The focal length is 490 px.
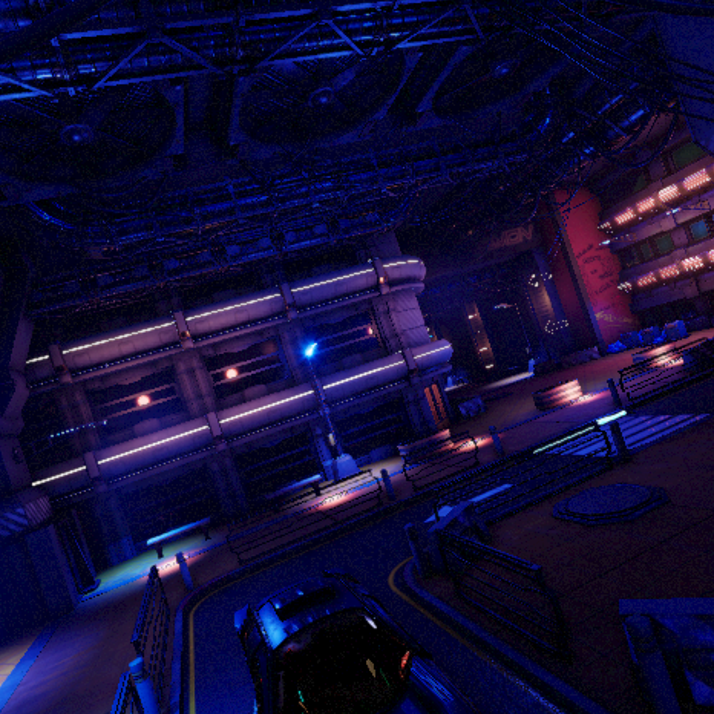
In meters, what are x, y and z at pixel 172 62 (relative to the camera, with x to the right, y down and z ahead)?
(-2.77, -4.35, 7.34)

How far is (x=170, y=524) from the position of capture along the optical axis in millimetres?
20523

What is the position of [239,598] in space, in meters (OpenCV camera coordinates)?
(-3.01, 6.17, 11.93)

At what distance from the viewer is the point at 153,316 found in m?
21.4

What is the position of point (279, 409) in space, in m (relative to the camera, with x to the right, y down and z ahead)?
(-3.54, 2.43, 21.65)

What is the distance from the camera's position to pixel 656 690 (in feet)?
15.8

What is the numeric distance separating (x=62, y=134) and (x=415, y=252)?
2688 centimetres

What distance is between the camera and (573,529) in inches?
389

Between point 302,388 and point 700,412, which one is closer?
point 700,412

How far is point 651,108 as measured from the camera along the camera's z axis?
67.6 feet

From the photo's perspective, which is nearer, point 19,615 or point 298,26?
point 298,26

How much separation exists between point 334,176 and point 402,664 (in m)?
15.2

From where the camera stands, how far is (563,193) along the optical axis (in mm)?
38017

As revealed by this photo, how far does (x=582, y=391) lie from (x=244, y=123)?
65.7 ft

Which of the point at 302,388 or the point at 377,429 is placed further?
the point at 377,429

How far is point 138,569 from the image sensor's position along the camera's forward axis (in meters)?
17.1

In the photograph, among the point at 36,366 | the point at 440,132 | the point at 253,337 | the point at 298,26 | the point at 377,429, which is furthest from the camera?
the point at 377,429

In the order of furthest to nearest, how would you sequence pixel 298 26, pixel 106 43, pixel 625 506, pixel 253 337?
1. pixel 253 337
2. pixel 625 506
3. pixel 298 26
4. pixel 106 43

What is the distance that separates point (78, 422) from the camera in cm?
1966

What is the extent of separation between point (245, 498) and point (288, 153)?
14.2 metres

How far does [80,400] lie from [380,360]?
1345 centimetres

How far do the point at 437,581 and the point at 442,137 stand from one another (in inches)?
724

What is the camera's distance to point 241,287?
23214mm
